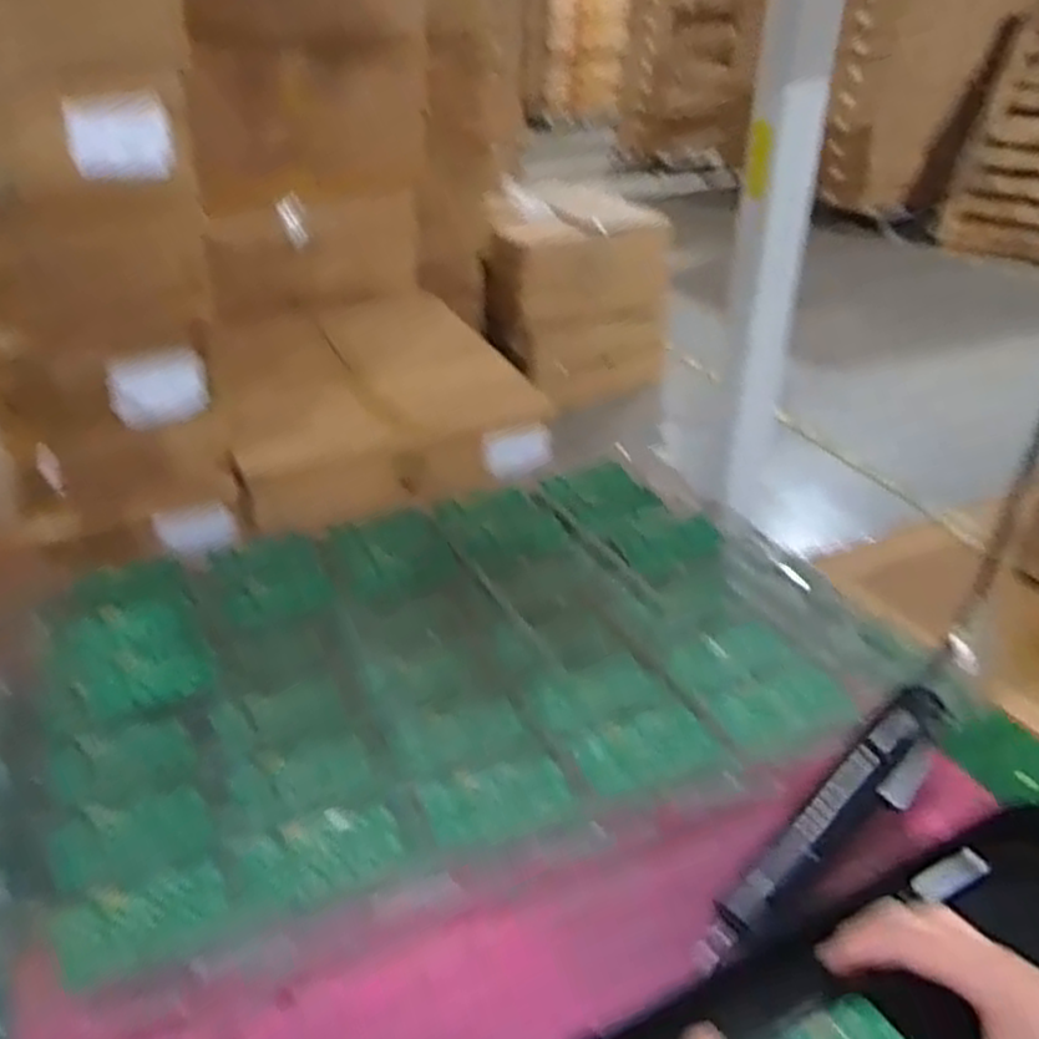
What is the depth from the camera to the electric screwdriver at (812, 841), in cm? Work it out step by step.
Opposite edges: (940, 695), (715, 964)
Physical span across the view ~ 21.3 cm
Span in pixels = sqrt((940 - 715)**2 + (964 - 695)**2) = 351 px
Focal length ~ 930 px
Distance from the camera = focal length * physical span / span in pixels = 930 * 21.3 / 351 = 56.4 cm
